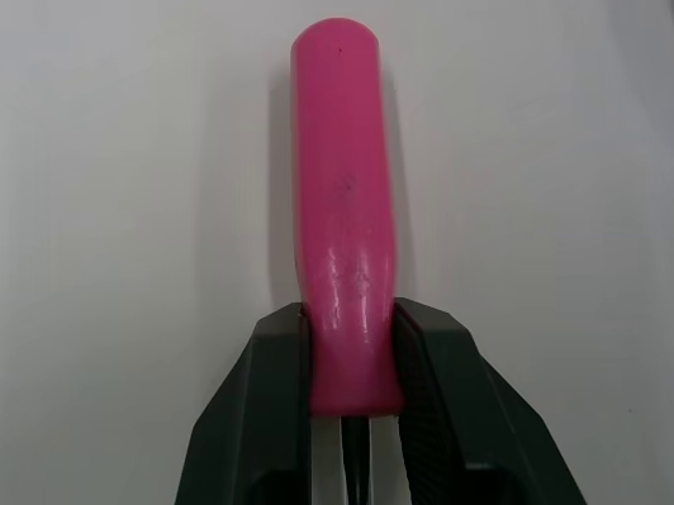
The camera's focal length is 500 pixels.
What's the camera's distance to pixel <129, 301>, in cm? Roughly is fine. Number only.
11
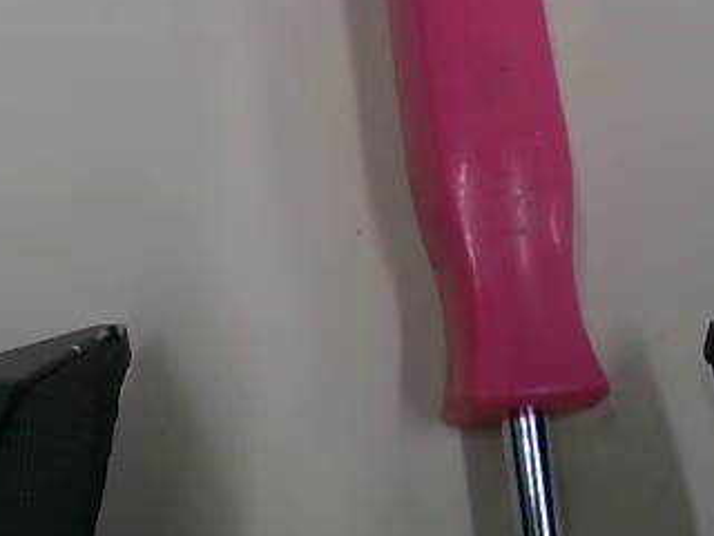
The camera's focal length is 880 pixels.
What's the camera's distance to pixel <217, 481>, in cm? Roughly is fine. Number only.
11
